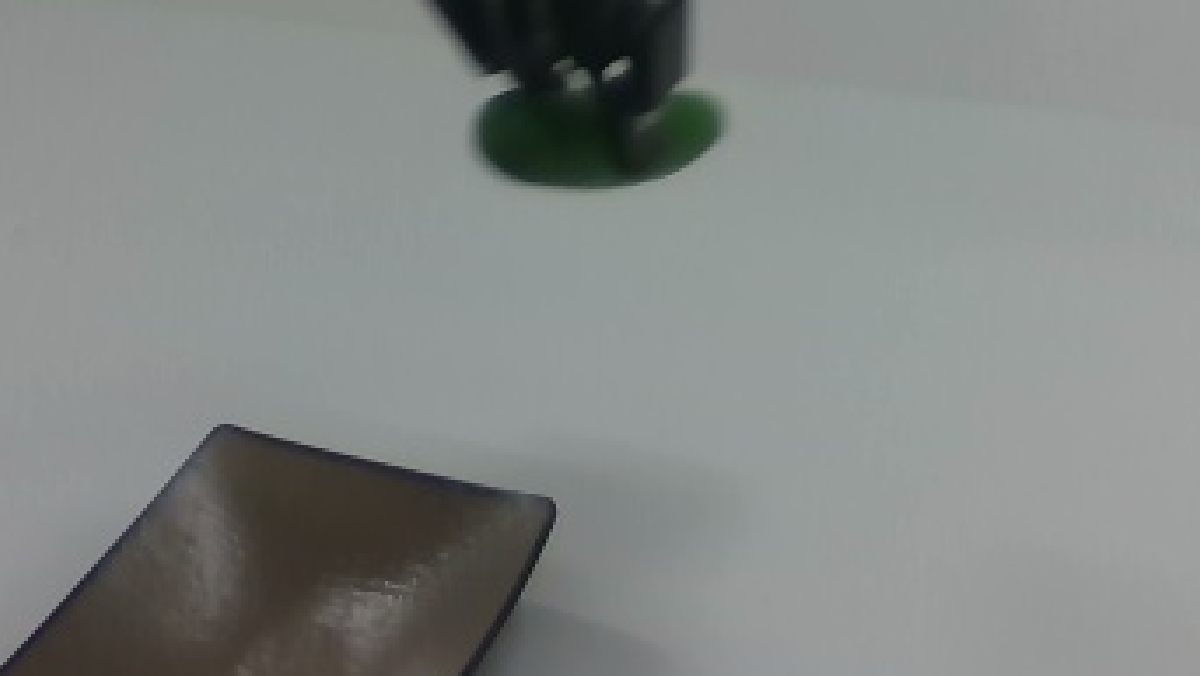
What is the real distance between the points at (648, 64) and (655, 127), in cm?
5.4
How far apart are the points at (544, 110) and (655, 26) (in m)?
0.11
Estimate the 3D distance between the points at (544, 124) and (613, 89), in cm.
6.2
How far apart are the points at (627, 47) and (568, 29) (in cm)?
3.7
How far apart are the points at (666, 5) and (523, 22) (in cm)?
7.9
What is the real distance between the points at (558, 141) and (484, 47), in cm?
5.4
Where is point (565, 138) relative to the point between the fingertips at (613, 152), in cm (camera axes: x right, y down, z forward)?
-2.2, -0.6, 0.5
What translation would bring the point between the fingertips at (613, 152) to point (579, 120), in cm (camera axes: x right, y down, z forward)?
-1.5, -1.4, 1.1
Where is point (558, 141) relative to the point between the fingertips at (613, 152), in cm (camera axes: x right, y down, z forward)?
-2.5, -0.5, 0.2
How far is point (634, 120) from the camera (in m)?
0.90
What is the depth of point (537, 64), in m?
0.93
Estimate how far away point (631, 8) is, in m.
0.86
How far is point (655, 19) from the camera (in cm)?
83.9
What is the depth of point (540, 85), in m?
0.93
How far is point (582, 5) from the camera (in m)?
0.86
